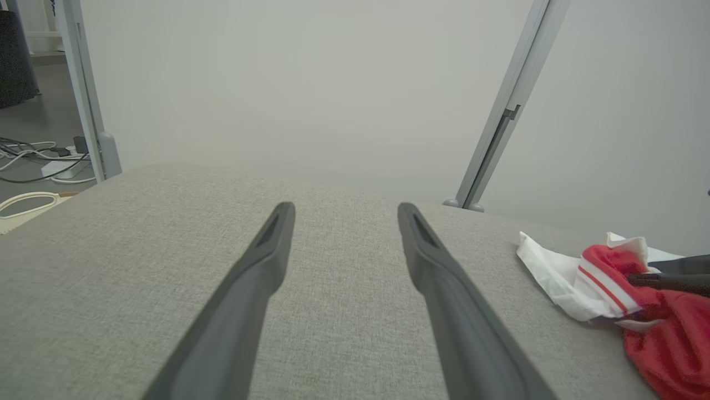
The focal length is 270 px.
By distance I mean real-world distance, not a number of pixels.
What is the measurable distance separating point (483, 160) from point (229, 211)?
620 mm

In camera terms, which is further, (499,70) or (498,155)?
(498,155)

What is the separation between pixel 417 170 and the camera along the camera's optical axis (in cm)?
71.3

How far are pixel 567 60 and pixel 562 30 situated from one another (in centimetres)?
6.3

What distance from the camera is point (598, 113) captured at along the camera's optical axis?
0.61 m

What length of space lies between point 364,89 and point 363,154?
0.16 metres

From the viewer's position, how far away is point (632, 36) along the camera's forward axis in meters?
0.53

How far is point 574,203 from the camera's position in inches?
27.96

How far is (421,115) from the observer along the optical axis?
64.9 cm

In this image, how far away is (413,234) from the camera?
3.38 inches

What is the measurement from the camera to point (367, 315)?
21.7 centimetres

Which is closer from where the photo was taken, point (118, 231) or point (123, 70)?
point (118, 231)

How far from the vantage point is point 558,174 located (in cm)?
68.0

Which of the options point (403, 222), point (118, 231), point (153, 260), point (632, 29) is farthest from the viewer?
point (632, 29)

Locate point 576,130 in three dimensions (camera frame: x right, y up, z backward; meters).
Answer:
(0.523, 0.142, -0.630)

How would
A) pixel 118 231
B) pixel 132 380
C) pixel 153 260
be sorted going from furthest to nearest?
1. pixel 118 231
2. pixel 153 260
3. pixel 132 380

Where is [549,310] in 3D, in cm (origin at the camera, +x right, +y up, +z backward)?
(18.2, -11.2, -24.9)

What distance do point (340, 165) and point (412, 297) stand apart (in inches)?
20.55

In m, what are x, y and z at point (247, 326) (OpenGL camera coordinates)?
(-0.025, -0.032, -0.063)

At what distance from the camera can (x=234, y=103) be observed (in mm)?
679

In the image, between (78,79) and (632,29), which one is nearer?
(632,29)

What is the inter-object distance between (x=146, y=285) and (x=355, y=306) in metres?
0.17

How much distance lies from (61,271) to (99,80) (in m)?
0.73
